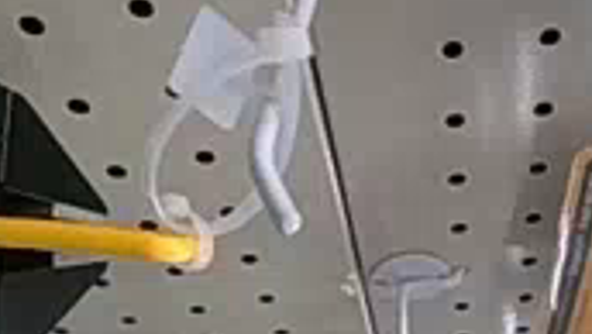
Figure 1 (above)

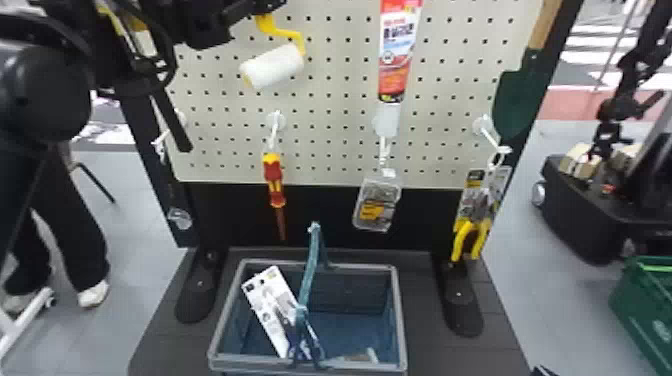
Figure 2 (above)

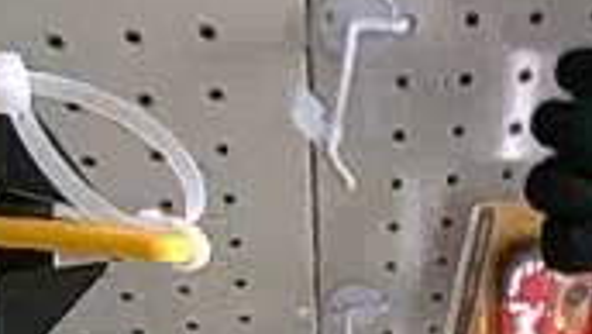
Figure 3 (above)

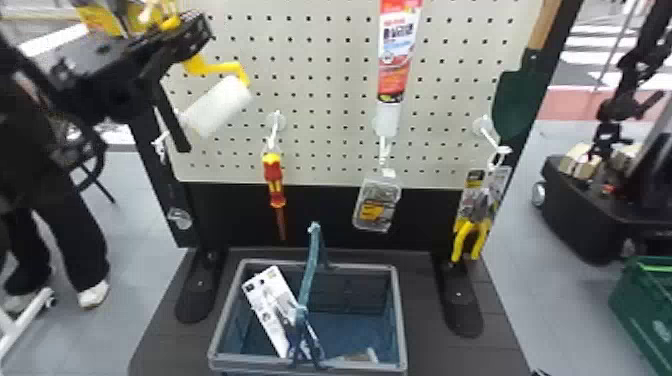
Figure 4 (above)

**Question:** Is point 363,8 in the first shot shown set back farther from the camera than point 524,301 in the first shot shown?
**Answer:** No.

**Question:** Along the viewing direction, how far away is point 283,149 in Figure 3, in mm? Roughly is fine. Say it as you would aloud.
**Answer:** Three hundred fifty-five millimetres.

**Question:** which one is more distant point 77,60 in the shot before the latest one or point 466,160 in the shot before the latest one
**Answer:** Point 466,160 in the shot before the latest one.

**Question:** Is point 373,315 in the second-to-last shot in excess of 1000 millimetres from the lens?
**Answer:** No.

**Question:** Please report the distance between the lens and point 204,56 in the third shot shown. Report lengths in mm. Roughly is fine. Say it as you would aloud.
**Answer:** Three hundred twenty-three millimetres.

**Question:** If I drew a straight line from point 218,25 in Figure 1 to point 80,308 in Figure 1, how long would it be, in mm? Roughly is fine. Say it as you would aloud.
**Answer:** Two hundred ten millimetres.

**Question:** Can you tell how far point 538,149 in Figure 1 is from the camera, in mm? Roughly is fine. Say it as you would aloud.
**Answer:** Two hundred fifty-four millimetres.

